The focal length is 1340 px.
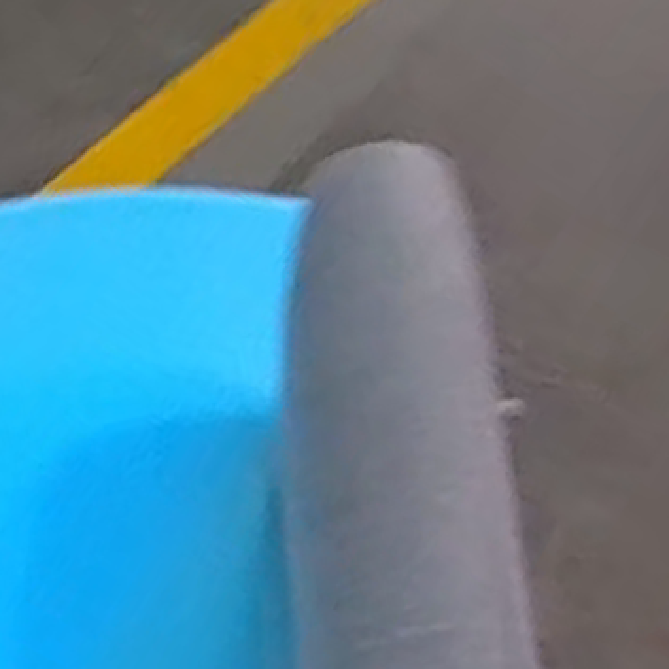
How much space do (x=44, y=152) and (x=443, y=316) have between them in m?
1.670

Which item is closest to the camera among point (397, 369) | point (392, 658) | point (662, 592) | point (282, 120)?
point (392, 658)

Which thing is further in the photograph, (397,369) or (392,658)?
(397,369)

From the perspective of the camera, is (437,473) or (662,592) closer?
(437,473)

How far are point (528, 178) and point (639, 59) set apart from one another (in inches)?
9.02

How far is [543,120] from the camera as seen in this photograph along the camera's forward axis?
183.5 centimetres

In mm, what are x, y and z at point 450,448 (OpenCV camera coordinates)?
(47, 46, 542)

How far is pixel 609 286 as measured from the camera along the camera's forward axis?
1687 millimetres

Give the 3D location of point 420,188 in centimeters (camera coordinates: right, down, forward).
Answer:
(3.9, -6.5, 60.0)

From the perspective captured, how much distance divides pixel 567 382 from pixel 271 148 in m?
0.499

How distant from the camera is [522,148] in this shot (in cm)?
183.7

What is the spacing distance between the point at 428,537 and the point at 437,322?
103 millimetres

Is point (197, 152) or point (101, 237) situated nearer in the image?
point (101, 237)

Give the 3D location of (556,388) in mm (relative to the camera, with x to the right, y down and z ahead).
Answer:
(275, 67, 1643)

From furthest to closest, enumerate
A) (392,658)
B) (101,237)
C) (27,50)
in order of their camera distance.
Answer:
(27,50) → (101,237) → (392,658)

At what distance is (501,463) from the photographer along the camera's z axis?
1.806 feet

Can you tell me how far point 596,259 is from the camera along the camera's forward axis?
170.6 cm

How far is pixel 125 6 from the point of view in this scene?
2.108 metres

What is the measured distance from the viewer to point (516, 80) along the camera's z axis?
1.819 metres

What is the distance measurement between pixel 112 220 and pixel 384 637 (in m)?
0.436

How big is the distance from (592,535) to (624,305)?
312 millimetres

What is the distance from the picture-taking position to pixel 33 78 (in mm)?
2071

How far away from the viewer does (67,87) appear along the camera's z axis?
2089mm
